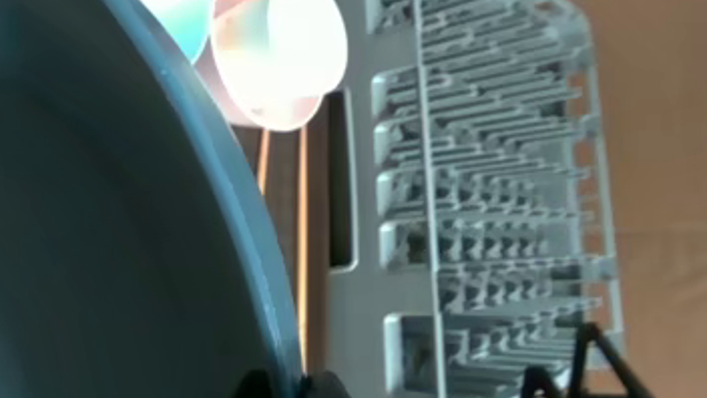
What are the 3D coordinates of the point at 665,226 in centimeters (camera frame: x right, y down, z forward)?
(44.2, 3.8, 98.6)

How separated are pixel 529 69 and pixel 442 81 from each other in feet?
0.62

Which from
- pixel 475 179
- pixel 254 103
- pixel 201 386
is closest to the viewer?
pixel 201 386

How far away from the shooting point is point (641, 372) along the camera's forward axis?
0.99 m

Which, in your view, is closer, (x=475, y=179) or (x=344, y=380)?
(x=344, y=380)

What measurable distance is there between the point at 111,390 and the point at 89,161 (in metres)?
0.05

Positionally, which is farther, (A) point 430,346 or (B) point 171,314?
(A) point 430,346

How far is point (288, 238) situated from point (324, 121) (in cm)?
11.0

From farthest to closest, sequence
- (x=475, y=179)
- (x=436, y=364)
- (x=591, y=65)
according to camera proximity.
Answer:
(x=591, y=65) → (x=475, y=179) → (x=436, y=364)

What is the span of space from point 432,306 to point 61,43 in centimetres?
41.1

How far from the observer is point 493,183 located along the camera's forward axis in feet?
2.54

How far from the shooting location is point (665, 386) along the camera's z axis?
976mm

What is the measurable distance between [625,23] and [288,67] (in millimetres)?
789

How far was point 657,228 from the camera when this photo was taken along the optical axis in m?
0.99

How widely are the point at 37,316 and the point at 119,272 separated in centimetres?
2.7

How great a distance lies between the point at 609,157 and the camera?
1.03 meters

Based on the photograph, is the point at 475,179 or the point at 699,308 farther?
the point at 699,308

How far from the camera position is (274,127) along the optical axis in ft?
1.47

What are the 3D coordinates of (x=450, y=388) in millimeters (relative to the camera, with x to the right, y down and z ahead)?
(95, 190, 677)

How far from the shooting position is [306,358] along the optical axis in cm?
51.7

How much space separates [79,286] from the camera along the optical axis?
136 mm

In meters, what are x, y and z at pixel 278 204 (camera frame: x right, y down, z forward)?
(-0.060, 0.004, 0.502)

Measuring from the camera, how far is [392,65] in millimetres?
526
